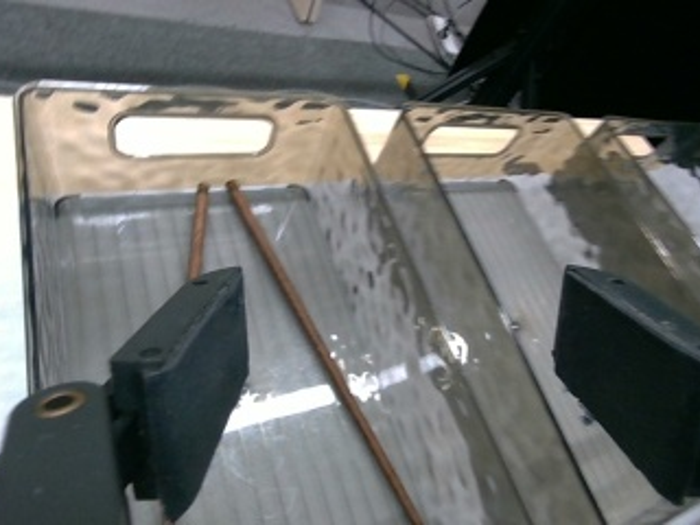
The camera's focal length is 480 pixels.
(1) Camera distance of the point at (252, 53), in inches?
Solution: 58.9 in
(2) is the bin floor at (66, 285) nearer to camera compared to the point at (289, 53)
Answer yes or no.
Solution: yes
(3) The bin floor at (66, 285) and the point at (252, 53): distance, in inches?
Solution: 56.4 in
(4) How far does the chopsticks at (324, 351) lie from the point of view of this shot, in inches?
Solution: 10.3 in
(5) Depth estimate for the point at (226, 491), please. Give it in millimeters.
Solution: 214 mm
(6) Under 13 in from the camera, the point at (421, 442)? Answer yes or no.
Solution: yes
